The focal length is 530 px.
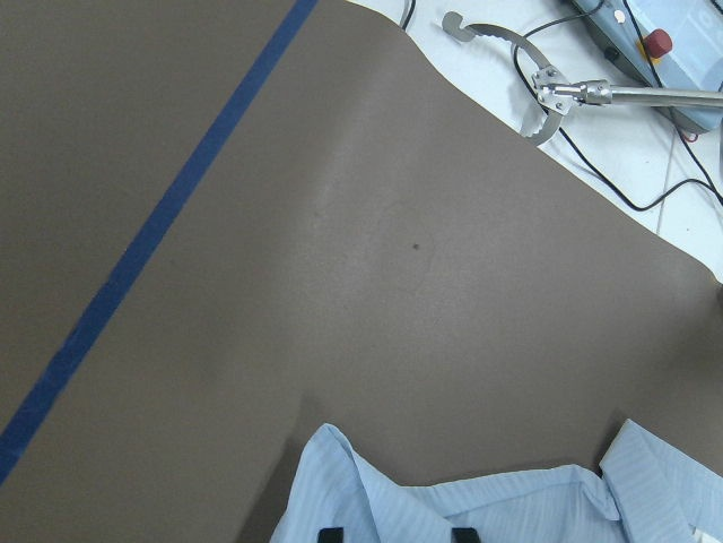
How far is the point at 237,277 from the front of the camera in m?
0.249

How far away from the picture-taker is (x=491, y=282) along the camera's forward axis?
1.025 feet

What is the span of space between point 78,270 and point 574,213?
299 millimetres

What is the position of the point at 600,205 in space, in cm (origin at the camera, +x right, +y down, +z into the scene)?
(16.8, -4.9, 37.0)

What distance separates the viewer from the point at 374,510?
0.231 metres

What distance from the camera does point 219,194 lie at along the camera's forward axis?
25.6 cm

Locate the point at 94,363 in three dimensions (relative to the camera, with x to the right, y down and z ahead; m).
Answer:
(-0.109, 0.036, 0.215)

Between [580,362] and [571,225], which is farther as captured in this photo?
[571,225]

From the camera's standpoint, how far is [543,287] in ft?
1.077

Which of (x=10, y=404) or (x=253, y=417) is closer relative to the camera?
(x=10, y=404)

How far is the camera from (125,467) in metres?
0.210

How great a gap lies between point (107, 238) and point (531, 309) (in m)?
0.235

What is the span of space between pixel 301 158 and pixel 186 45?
0.080 m

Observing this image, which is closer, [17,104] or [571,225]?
[17,104]

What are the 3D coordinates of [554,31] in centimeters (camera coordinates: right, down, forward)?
(20.9, -26.5, 57.0)

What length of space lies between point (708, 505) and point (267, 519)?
0.293m

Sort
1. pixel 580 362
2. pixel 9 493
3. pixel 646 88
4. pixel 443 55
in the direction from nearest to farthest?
pixel 9 493
pixel 580 362
pixel 443 55
pixel 646 88

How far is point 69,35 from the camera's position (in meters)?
0.245

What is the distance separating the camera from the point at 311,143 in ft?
0.934

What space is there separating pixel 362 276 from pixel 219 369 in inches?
3.41

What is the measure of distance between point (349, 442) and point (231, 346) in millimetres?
73

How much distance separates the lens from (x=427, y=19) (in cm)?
49.4

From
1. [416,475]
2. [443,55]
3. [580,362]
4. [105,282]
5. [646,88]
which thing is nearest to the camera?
[105,282]
